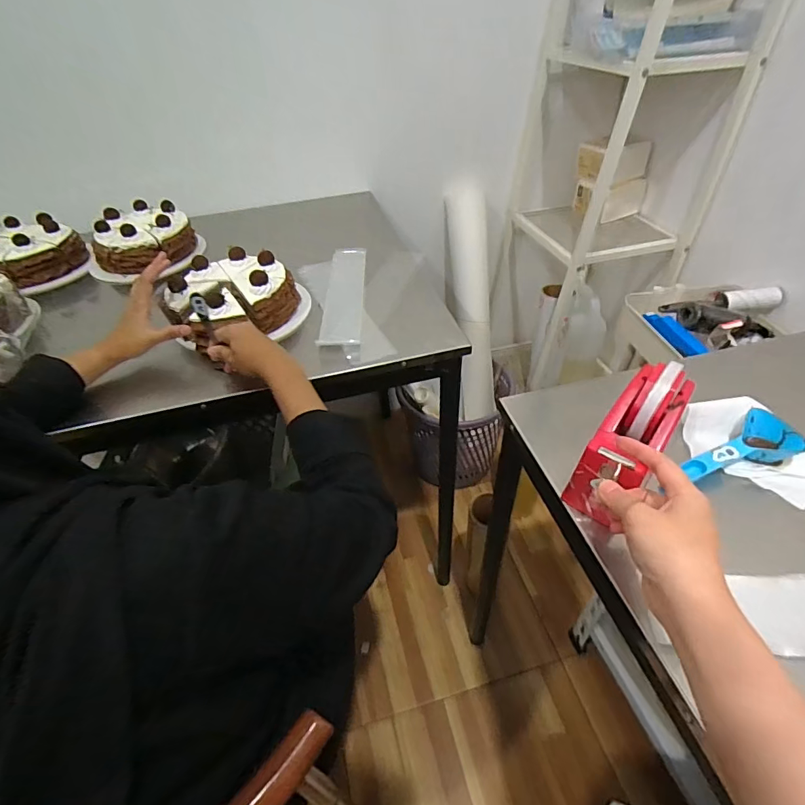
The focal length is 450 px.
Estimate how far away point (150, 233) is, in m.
0.832
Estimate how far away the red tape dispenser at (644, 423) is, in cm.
42.1
